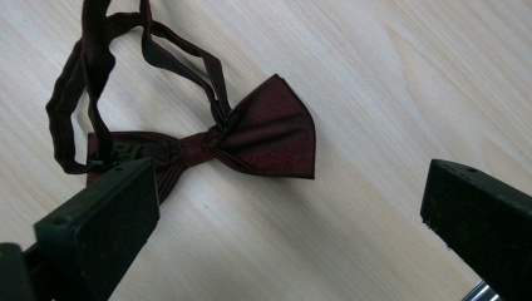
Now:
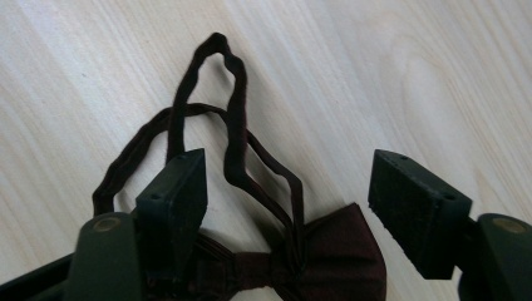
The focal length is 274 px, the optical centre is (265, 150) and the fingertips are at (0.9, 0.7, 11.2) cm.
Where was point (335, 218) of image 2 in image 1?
[261, 92]
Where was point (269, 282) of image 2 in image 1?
[207, 149]
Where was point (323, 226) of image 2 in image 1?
[251, 101]
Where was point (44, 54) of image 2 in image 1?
out of view
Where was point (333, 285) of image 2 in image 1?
[267, 143]
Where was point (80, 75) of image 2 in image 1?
[22, 21]
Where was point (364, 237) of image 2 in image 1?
[289, 99]
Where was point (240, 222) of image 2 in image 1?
[183, 117]
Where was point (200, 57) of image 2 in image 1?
out of view
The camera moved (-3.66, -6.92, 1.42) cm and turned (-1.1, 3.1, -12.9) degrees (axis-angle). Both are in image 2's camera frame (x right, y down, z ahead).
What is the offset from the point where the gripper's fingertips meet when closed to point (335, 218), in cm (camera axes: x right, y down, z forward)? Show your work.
Same point in image 1: (261, 92)
Lens distortion: small
Corrected for the turn = (261, 92) rotated by (1.1, -3.1, 12.9) degrees = (260, 85)
Shift in y = 85 - 218 = -133 px
Pixels from centre = 85 - 150 = -65 px
Depth = (focal length * move down - pixels from centre * move ahead) / shift = (274 * (-6.92) - (-65) * 1.42) / (-133) = (-1896.08 - (-92.3)) / (-133) = -1803.78 / (-133) = 13.6 cm
Right of the camera = (x - centre x) * depth / focal length = (335 - 265) * 13.6 / 274 = 3.5 cm
Down from the camera = (y - centre y) * depth / focal length = (218 - 150) * 13.6 / 274 = 3.4 cm
From the fingertips = (right, down, depth) - fingertips = (3.5, 3.4, 13.6) - (0.9, 0.7, 11.2) = (2.6, 2.7, 2.4) cm
Between the fingers? no
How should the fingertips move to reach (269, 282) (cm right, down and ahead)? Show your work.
Same point in image 1: (207, 149)
Lens distortion: small
Corrected for the turn = (207, 149) rotated by (1.1, -3.1, 12.9) degrees = (194, 129)
Shift in y = 129 - 282 = -153 px
Pixels from centre = 129 - 150 = -21 px
Depth = (focal length * move down - pixels from centre * move ahead) / shift = (274 * (-6.92) - (-21) * 1.42) / (-153) = (-1896.08 - (-29.82)) / (-153) = -1866.26 / (-153) = 12.2 cm
Right of the camera = (x - centre x) * depth / focal length = (269 - 265) * 12.2 / 274 = 0.2 cm
Down from the camera = (y - centre y) * depth / focal length = (282 - 150) * 12.2 / 274 = 5.9 cm
From the fingertips = (right, down, depth) - fingertips = (0.2, 5.9, 12.2) - (0.9, 0.7, 11.2) = (-0.7, 5.2, 1.0) cm
Between the fingers? no
